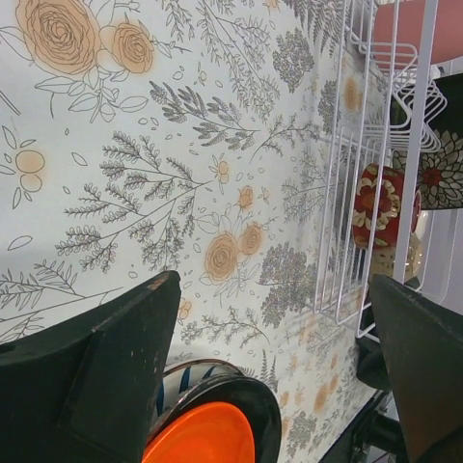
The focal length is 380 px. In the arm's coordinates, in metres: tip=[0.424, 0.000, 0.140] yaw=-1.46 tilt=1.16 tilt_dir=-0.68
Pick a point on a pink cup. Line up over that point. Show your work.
Pink cup: at (457, 19)
Going straight down, the gripper lands at: (94, 246)
Error right in the picture ≈ 0.327 m
Error up in the picture ≈ 0.193 m
Picture right, in the arm's axes = (cos(yaw), sin(yaw)) = (cos(-1.46), sin(-1.46)) = (0.111, -0.994)
Picture up, in the arm's axes = (-sin(yaw), cos(yaw)) = (0.994, 0.111)
Move = error right * picture right + error up * picture up = 0.327 * (0.111, -0.994) + 0.193 * (0.994, 0.111) = (0.228, -0.304) m
Goal = tip + move = (0.424, 0.000) + (0.228, -0.304) = (0.652, -0.304) m
Length of the move = sqrt(0.228^2 + (-0.304)^2) = 0.380 m
Lined up already (within 0.02 m)? 0.380 >= 0.02, so no
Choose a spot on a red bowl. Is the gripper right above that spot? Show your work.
Red bowl: at (392, 185)
Going straight down, the gripper lands at: (94, 246)
Error right in the picture ≈ 0.348 m
Error up in the picture ≈ 0.022 m
Picture right, in the arm's axes = (cos(yaw), sin(yaw)) = (cos(-1.46), sin(-1.46)) = (0.111, -0.994)
Picture up, in the arm's axes = (-sin(yaw), cos(yaw)) = (0.994, 0.111)
Move = error right * picture right + error up * picture up = 0.348 * (0.111, -0.994) + 0.022 * (0.994, 0.111) = (0.060, -0.343) m
Goal = tip + move = (0.424, 0.000) + (0.060, -0.343) = (0.484, -0.343) m
Length of the move = sqrt(0.060^2 + (-0.343)^2) = 0.348 m
Lined up (within 0.02 m)? 0.348 >= 0.02, so no
